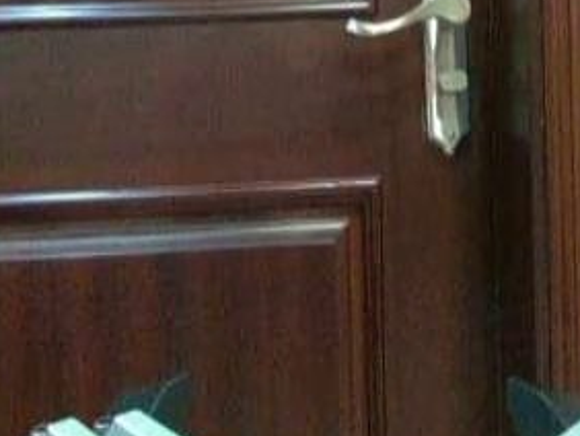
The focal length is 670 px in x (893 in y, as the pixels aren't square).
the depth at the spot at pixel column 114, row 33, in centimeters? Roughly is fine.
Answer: Approximately 65 centimeters.
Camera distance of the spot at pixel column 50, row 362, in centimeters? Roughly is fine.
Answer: 67 centimeters from the camera.
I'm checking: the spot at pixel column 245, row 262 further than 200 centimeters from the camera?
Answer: No.
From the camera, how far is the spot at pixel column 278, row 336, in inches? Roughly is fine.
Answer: That's 27 inches.
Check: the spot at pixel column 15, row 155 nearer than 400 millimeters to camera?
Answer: No.
